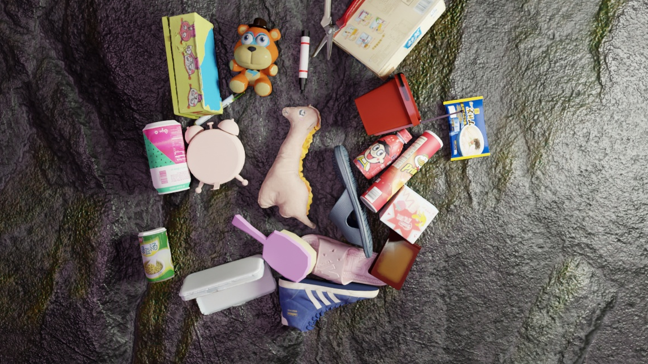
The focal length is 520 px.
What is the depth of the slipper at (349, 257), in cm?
120.6
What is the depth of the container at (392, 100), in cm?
112.4
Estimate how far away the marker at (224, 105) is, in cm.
124.2
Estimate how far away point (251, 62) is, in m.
1.143
